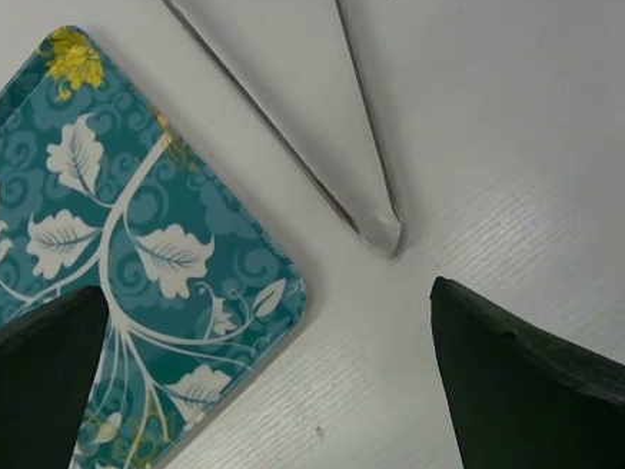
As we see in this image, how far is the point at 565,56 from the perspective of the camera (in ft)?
0.951

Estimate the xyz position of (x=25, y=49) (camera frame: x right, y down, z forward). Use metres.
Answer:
(-0.211, -0.136, 0.401)

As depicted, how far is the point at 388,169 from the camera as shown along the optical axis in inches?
12.10

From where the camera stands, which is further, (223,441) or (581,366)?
(223,441)

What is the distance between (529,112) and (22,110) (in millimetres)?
333

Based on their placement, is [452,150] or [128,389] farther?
[128,389]

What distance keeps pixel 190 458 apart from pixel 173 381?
0.143 feet

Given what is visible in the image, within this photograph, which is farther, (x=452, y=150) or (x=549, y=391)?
(x=452, y=150)

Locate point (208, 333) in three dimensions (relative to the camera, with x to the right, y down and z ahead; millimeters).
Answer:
(-60, 57, 321)

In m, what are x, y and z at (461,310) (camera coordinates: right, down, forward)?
(0.033, 0.017, 0.127)

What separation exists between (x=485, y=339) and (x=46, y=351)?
8.7 centimetres

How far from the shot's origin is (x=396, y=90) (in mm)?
313

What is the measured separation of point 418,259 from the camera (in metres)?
0.296

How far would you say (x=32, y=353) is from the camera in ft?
0.345

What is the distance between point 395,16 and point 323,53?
0.045m

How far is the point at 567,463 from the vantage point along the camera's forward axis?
80 millimetres

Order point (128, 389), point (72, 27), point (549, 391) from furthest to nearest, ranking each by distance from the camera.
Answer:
point (72, 27)
point (128, 389)
point (549, 391)

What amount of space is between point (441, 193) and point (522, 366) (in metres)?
0.211

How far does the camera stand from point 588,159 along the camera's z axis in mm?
280

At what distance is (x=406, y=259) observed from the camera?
0.298 m

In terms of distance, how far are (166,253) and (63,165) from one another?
104 millimetres

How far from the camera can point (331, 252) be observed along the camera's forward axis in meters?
0.310

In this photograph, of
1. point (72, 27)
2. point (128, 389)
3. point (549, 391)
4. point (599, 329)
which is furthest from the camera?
point (72, 27)
